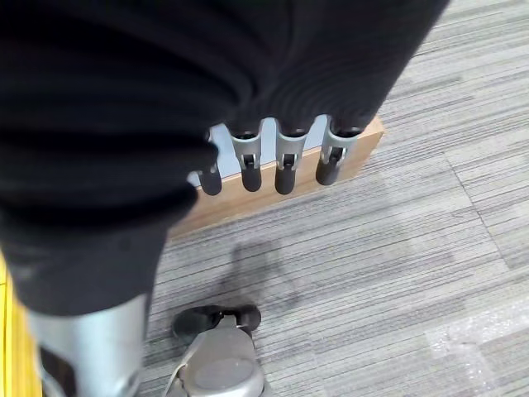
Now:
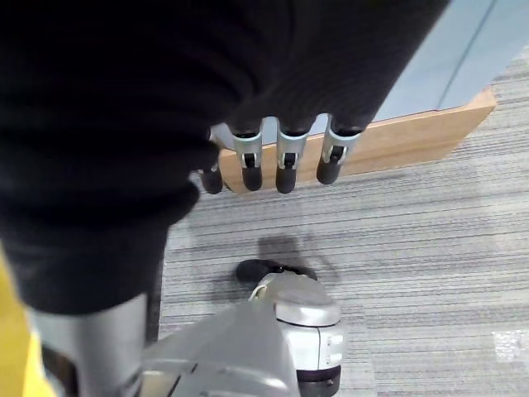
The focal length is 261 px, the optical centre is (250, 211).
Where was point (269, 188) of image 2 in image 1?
[200, 227]
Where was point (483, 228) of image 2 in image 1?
[399, 235]
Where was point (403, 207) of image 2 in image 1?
[329, 226]
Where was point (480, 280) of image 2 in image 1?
[405, 284]
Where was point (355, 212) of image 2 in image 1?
[287, 239]
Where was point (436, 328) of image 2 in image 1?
[376, 339]
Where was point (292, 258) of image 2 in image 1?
[232, 298]
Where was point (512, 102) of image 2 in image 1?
[404, 117]
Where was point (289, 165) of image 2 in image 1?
on the gripper
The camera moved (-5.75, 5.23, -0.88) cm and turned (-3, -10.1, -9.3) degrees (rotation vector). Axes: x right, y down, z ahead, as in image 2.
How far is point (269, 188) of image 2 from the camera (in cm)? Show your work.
Match in image 1: (200, 227)
Lens distortion: small
Corrected for the turn = (200, 227) rotated by (3, 10.1, 9.3) degrees = (246, 209)
Parallax in x = 246 − 269 = -23 px
Pixels from centre = 246 − 250 = -4 px
Depth = (focal length × move right − pixels from centre × move ahead) / parallax = (261 × (-5.75) − (-4) × (-0.88)) / (-23) = (-1500.75 − 3.52) / (-23) = -1504.27 / (-23) = 65.4 cm
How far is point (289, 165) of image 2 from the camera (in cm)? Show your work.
Match in image 1: it moves with the camera, so can't triangulate
Depth ≈ 20.4 cm
